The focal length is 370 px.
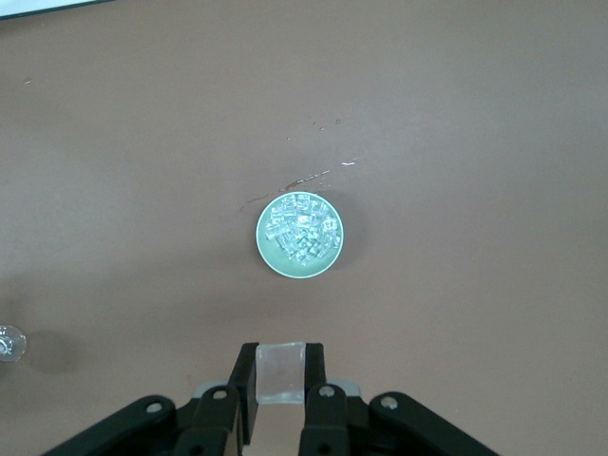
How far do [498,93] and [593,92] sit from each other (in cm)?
14.9

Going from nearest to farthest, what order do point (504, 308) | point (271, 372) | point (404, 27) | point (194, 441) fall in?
point (194, 441), point (271, 372), point (404, 27), point (504, 308)

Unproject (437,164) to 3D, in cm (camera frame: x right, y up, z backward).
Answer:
(21.4, 10.5, -59.7)

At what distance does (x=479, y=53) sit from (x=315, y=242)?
0.40m

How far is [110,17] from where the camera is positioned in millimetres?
585

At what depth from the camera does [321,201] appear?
0.57m

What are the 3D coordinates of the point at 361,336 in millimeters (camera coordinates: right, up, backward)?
(95, -184, -630)

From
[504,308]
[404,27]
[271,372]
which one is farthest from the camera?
[504,308]

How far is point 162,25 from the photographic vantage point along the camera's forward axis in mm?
585

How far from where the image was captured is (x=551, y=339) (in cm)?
62.3

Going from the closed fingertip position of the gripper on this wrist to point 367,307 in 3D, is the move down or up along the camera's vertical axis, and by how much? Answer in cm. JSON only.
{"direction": "down", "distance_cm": 7.2}

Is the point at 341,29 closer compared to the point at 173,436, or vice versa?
the point at 173,436

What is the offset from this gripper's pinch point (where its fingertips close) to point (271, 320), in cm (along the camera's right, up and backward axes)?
(-4.9, -9.7, -46.8)

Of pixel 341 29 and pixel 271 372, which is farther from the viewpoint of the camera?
pixel 341 29

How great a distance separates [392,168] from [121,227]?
1.530ft

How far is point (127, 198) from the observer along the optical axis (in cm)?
61.6

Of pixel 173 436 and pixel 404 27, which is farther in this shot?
pixel 404 27

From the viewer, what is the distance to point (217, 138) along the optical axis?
0.60m

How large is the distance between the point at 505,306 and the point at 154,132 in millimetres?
657

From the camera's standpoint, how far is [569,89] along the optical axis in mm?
579

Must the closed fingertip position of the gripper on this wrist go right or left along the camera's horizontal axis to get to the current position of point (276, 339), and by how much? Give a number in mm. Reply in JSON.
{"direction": "left", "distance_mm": 40}

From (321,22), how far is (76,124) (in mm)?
435

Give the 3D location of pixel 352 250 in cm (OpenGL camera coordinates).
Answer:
(7.8, -3.5, -61.5)

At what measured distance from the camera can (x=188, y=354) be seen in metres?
0.64

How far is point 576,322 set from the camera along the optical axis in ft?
2.03

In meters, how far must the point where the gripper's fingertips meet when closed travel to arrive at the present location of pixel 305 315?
0.47

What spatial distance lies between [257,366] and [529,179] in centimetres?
60.0
